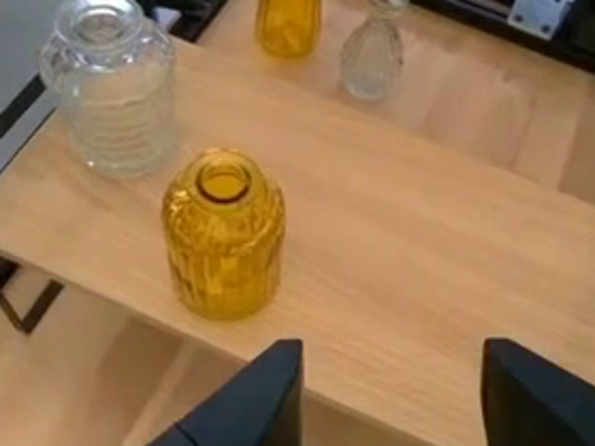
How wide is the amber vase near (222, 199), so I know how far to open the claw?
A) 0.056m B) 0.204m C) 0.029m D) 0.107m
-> A)
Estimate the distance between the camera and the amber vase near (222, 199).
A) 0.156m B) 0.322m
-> B)
